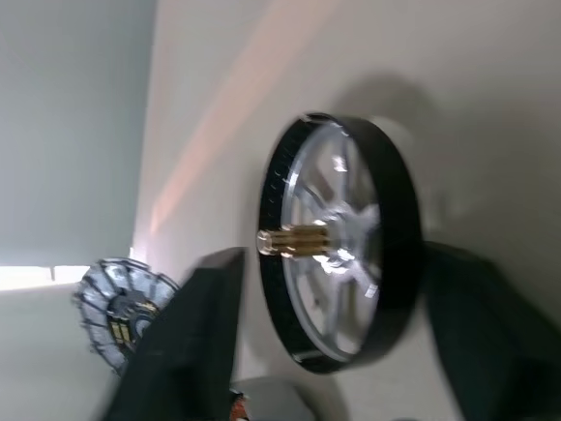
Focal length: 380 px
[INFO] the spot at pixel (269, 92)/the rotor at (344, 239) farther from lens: the spot at pixel (269, 92)
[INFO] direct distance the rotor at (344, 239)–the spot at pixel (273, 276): 0.05 m
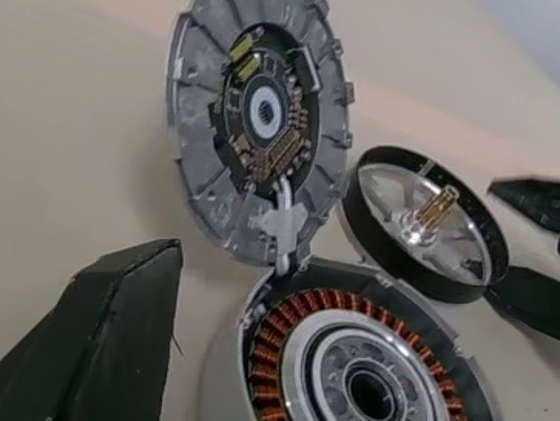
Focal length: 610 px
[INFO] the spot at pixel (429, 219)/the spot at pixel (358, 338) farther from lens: the spot at pixel (429, 219)
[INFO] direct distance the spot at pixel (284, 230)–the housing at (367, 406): 0.06 m
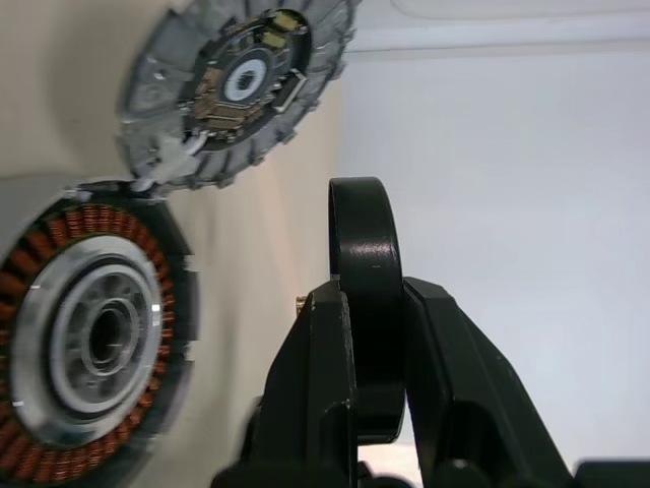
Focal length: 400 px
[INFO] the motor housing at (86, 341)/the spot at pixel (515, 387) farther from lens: the motor housing at (86, 341)
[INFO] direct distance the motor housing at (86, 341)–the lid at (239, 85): 0.09 m
